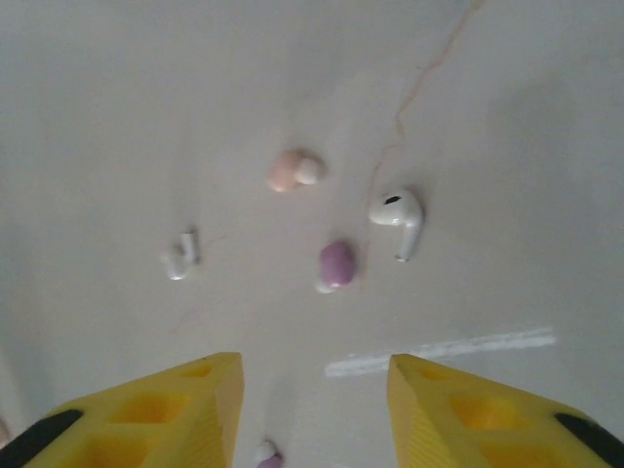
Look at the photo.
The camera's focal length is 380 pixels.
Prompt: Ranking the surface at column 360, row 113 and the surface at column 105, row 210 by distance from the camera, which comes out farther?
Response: From the camera's viewpoint, the farther of the surface at column 360, row 113 and the surface at column 105, row 210 is the surface at column 105, row 210.

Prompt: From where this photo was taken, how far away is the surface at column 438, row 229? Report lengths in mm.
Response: Relative to the camera, the surface at column 438, row 229 sits at a depth of 168 mm.

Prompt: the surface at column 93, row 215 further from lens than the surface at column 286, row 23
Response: yes

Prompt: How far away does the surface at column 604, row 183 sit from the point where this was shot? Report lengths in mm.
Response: The surface at column 604, row 183 has a depth from the camera of 137 mm.

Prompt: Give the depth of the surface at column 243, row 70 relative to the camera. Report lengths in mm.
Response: The depth of the surface at column 243, row 70 is 192 mm.

